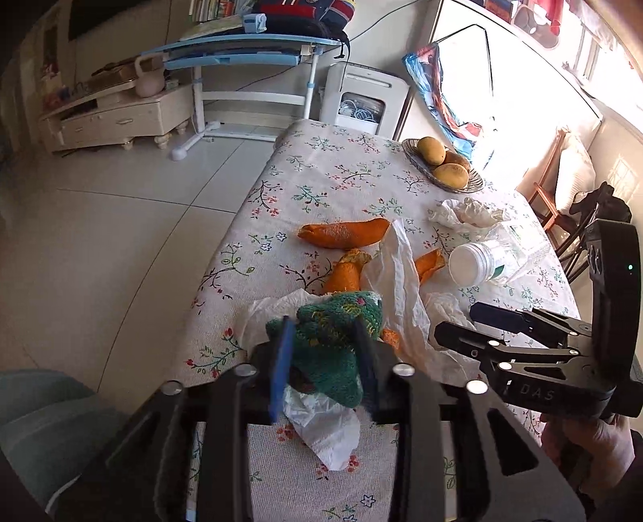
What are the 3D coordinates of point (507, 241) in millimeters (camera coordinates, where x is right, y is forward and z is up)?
(186, 194, 19)

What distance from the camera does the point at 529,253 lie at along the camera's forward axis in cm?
18.7

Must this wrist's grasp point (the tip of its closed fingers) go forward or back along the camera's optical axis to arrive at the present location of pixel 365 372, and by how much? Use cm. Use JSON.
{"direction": "back", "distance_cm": 4.7}

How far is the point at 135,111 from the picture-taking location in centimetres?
82.2

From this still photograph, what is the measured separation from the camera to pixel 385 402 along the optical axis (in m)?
0.066

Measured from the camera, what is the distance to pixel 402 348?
0.156 m

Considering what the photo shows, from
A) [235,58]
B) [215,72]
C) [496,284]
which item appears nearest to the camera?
[496,284]

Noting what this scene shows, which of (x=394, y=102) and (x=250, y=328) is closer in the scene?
(x=250, y=328)

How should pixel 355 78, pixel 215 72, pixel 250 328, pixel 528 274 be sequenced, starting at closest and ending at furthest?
pixel 250 328, pixel 528 274, pixel 355 78, pixel 215 72

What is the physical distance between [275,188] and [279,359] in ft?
0.662

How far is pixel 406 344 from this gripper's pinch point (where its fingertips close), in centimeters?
7.0

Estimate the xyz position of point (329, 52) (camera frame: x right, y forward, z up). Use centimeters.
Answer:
(4.1, 79.2, 90.3)

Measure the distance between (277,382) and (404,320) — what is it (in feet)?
0.400

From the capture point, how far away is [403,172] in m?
0.323

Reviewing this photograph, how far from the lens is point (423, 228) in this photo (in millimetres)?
257

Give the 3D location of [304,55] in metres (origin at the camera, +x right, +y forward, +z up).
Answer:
(-0.055, 0.643, 0.716)

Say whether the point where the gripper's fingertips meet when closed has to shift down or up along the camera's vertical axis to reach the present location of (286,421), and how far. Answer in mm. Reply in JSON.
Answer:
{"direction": "down", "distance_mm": 60}

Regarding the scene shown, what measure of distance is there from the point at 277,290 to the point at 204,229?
70.6cm

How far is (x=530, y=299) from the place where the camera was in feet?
0.727

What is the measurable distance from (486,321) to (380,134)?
1080 millimetres

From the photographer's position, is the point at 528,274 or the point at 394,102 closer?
the point at 528,274

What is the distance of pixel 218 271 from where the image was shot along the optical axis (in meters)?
0.180

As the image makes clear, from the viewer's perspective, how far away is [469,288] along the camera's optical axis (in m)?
0.216

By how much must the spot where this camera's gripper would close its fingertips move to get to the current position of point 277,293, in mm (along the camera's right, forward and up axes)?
(-31, 48, 11)

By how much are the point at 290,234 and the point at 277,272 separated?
0.138ft

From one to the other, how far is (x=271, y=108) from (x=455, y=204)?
4.093 feet

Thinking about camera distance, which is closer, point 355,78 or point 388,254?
point 388,254
